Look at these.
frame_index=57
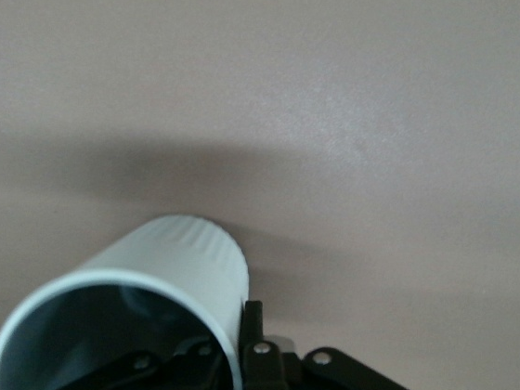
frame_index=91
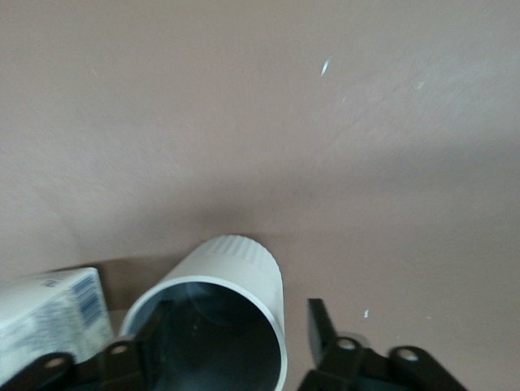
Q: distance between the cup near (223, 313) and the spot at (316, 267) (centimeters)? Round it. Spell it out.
eight centimetres

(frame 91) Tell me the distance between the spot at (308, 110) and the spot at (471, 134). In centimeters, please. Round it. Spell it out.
eleven centimetres

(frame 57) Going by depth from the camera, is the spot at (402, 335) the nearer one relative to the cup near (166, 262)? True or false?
false

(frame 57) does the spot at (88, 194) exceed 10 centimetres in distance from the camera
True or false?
true

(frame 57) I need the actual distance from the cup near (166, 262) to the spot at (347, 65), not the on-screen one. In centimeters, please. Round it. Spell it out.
thirteen centimetres

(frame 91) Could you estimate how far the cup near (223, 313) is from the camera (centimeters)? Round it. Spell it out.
twenty-two centimetres

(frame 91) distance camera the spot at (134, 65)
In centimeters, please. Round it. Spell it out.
twenty-three centimetres

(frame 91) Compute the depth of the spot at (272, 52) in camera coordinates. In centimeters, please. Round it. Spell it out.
twenty-two centimetres

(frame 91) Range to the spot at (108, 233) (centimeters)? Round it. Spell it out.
twenty-four centimetres

